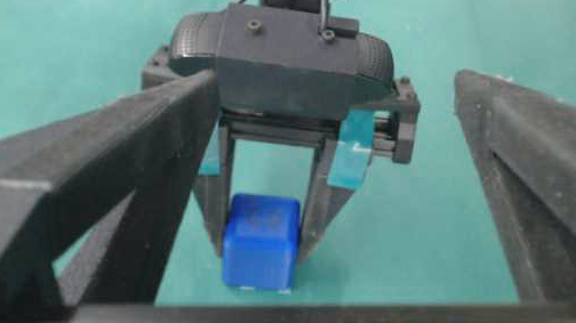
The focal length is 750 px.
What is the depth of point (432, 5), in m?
0.67
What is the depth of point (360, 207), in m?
0.48
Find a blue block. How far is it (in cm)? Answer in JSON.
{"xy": [261, 234], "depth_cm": 37.8}
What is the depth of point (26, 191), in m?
0.09
